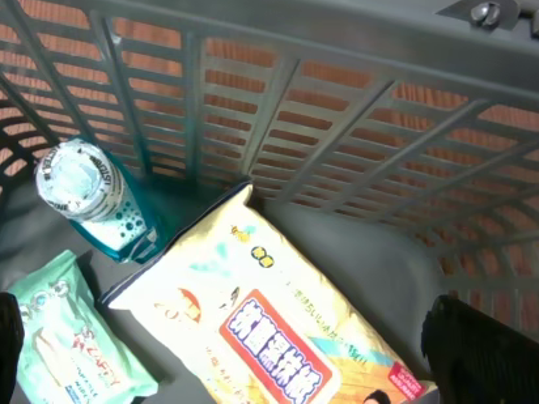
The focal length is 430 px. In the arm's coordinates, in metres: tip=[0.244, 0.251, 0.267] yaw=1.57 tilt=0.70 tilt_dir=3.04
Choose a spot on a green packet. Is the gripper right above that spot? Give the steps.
Green packet: pixel (79, 369)
Where the gripper would land: (192, 287)
Error right in the picture ≈ -0.077 m
Error up in the picture ≈ -0.057 m
Picture right, in the arm's axes = (cos(yaw), sin(yaw)) = (cos(1.57), sin(1.57)) = (0.001, 1.000)
Picture up, in the arm's axes = (-sin(yaw), cos(yaw)) = (-1.000, 0.001)
Move = error right · picture right + error up · picture up = -0.077 · (0.001, 1.000) + (-0.057) · (-1.000, 0.001) = (0.057, -0.077) m
Goal = tip + move = (0.244, 0.251) + (0.057, -0.077) = (0.301, 0.174) m
Length of the move = √(0.057² + (-0.077)²) = 0.096 m
Lined up (within 0.02 m)? 0.096 ≥ 0.02, so no
